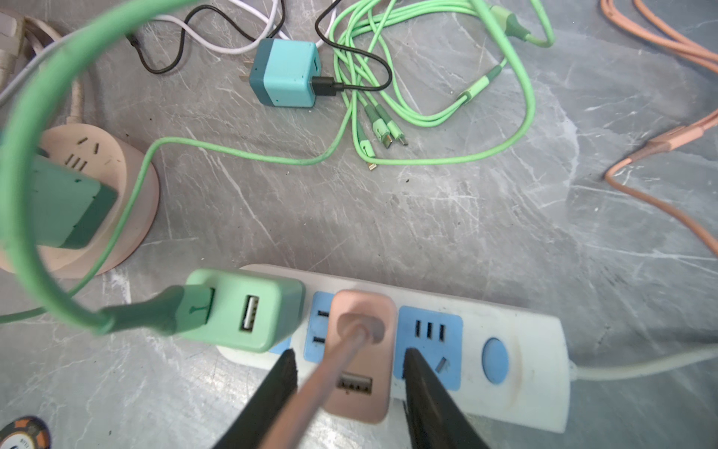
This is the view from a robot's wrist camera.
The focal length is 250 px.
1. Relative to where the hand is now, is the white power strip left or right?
Hmm, right.
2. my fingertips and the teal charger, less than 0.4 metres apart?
yes
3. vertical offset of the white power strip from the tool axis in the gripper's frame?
Approximately 0.044 metres down.
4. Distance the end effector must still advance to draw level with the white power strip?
Approximately 0.010 metres.
